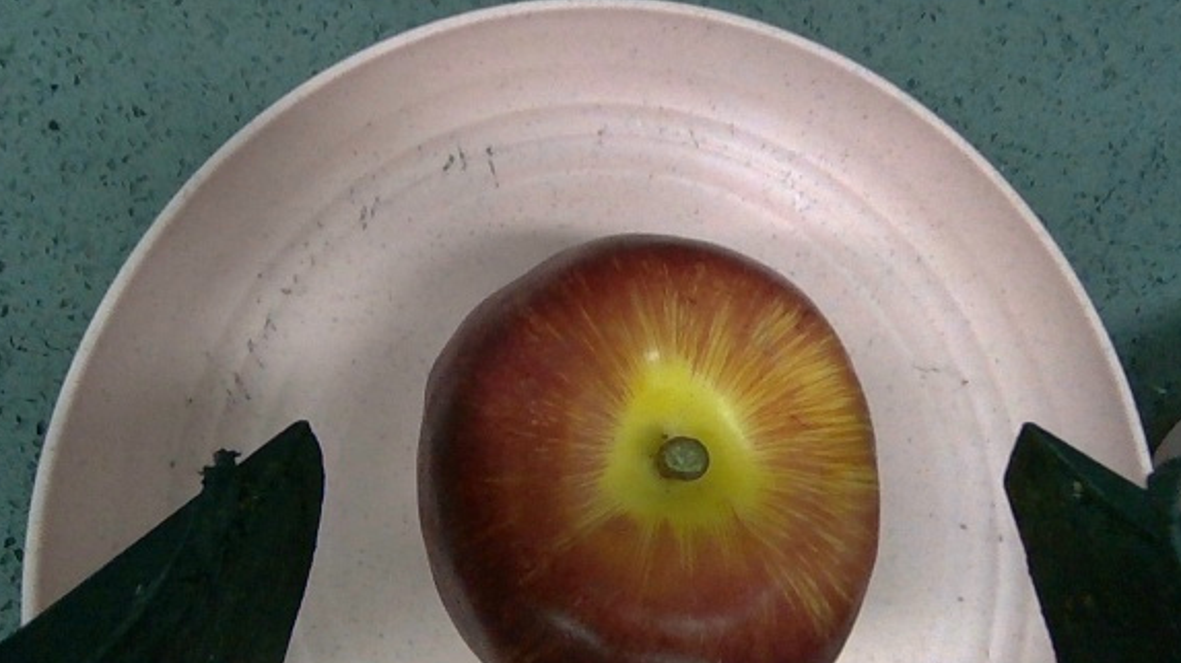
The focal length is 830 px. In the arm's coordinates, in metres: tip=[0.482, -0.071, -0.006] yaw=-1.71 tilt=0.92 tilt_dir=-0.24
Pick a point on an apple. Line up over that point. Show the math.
Apple: at (648, 480)
Going straight down, the gripper lands at: (641, 470)
Offset right in the image ~ 0.001 m
Offset up in the image ~ -0.002 m
Image right, in the arm's axes = (cos(yaw), sin(yaw)) = (cos(-1.71), sin(-1.71)) = (-0.139, -0.990)
Image up, in the arm's axes = (-sin(yaw), cos(yaw)) = (0.990, -0.139)
Move = offset right * image right + offset up * image up = 0.001 * (-0.139, -0.990) + (-0.002) * (0.990, -0.139) = (-0.002, -0.001) m
New position = tip + move = (0.482, -0.071) + (-0.002, -0.001) = (0.480, -0.072) m
Length of the move = sqrt((-0.002)**2 + (-0.001)**2) = 0.002 m
Lined up to begin with (within 0.02 m)? 0.002 < 0.02, so yes
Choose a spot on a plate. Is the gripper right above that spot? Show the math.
Plate: at (308, 270)
Going straight down, the gripper lands at: (641, 470)
Offset right in the image ~ -0.059 m
Offset up in the image ~ 0.049 m
Image right, in the arm's axes = (cos(yaw), sin(yaw)) = (cos(-1.71), sin(-1.71)) = (-0.139, -0.990)
Image up, in the arm's axes = (-sin(yaw), cos(yaw)) = (0.990, -0.139)
Move = offset right * image right + offset up * image up = -0.059 * (-0.139, -0.990) + 0.049 * (0.990, -0.139) = (0.057, 0.052) m
New position = tip + move = (0.482, -0.071) + (0.057, 0.052) = (0.539, -0.019) m
Length of the move = sqrt(0.057**2 + 0.052**2) = 0.077 m
Lined up (within 0.02 m)? 0.077 >= 0.02, so no
